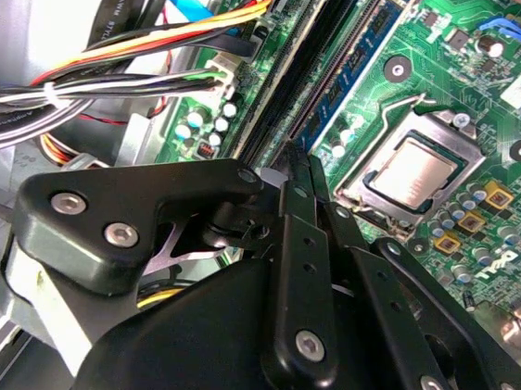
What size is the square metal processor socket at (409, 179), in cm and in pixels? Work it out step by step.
Actual size ≈ 3.2 cm
Endpoints: (393, 200), (434, 151)
Size in pixels = √((434 - 393)² + (200 - 151)²) = 64 px
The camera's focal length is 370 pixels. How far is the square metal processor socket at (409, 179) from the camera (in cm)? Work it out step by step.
Depth = focal length × actual size / size in pixels = 370 × 3.2 / 64 = 18.5 cm
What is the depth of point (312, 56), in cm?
16.1
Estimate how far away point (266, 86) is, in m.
0.170
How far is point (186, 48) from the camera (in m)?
0.174
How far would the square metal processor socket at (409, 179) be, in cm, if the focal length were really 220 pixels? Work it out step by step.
Depth = focal length × actual size / size in pixels = 220 × 3.2 / 64 = 11.0 cm
